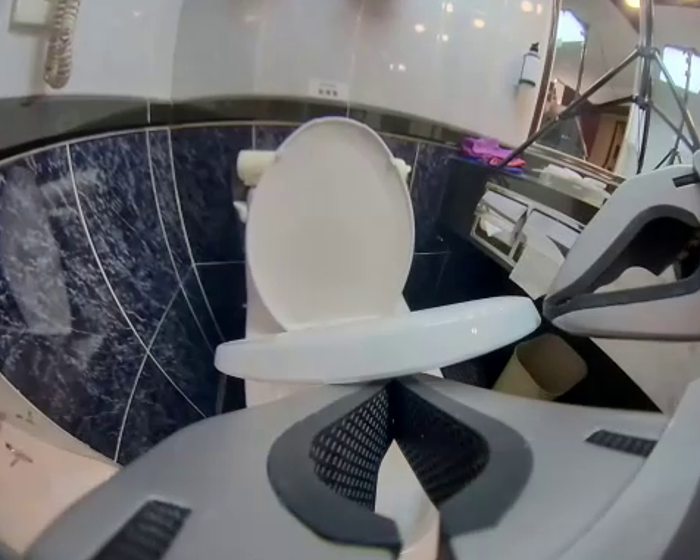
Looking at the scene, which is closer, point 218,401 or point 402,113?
point 402,113

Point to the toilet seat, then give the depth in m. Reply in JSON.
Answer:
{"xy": [363, 341], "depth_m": 0.087}

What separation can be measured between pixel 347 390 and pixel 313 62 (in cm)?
65.5

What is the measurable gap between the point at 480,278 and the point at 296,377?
3.614 ft

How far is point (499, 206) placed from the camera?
456mm

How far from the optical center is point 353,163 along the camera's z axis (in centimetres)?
40.5

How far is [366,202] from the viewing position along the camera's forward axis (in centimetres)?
44.1

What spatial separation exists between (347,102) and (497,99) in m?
0.509

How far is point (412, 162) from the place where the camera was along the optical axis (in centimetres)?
60.1

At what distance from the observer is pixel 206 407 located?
0.614 m

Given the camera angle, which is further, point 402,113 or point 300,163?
point 402,113

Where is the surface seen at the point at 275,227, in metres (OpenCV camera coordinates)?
(-0.145, -0.100, 0.420)

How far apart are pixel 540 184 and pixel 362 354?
1.681ft

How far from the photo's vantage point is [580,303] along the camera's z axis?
7.1 centimetres

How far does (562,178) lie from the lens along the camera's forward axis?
45.1 centimetres

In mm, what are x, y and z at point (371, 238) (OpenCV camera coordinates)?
(45, -89, 474)

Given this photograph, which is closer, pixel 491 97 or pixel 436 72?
pixel 436 72

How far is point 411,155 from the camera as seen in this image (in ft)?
1.922
